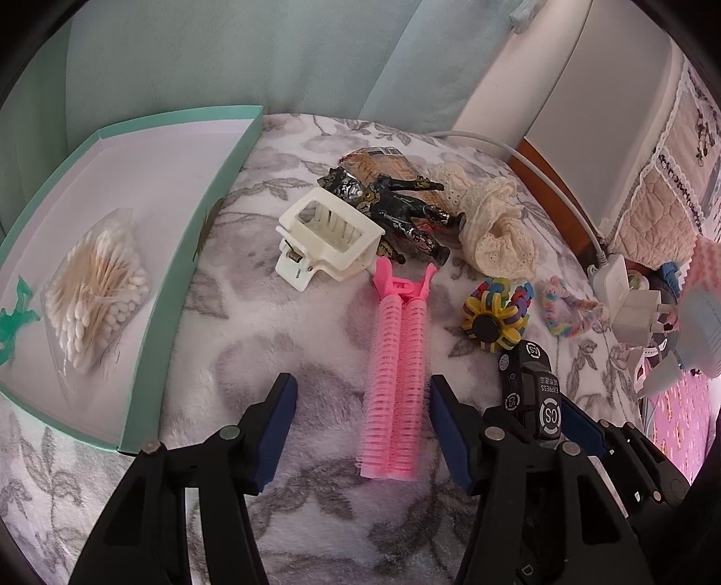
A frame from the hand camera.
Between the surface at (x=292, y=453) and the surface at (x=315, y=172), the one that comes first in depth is the surface at (x=292, y=453).
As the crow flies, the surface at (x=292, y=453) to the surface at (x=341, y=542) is 1.8 inches.
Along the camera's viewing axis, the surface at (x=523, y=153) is 12.1 inches out.
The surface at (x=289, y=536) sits 3.3 inches from the camera.
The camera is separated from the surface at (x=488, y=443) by 2.8 inches.
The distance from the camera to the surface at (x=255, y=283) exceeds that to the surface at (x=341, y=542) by 2.2 inches.
